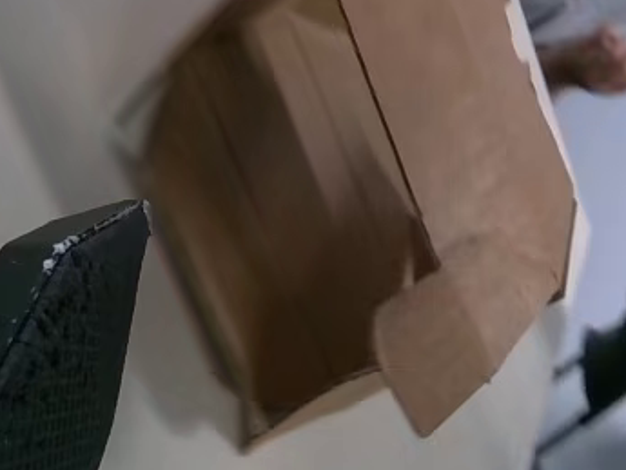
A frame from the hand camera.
If you stretched a string from the spot at pixel column 151, row 420 straight to the spot at pixel column 118, row 267, how long would it be?
=> ~5.5 cm
In this image, which is closer: the spot at pixel column 175, row 229 or the spot at pixel column 151, row 420?
=> the spot at pixel column 151, row 420
Depth estimate for the spot at pixel column 240, row 400, please.
=> ~15.7 cm
What is the distance between the spot at pixel column 77, row 240 and the spot at pixel column 196, row 233, measured point to point?
=> ~8.5 cm
Would the spot at pixel column 77, row 240 be more than 4.4 cm from the camera in this shot?
=> yes
How far is the spot at pixel column 196, row 233 from me, looking through this camera?
=> ~16.3 cm
Depth comparison between the spot at pixel column 213, row 438 and the spot at pixel column 118, row 267: which is farther?
=> the spot at pixel column 213, row 438
Estimate how far the spot at pixel column 175, row 229 lies from the spot at pixel column 240, row 400 in the physical scene.
=> ~3.9 cm
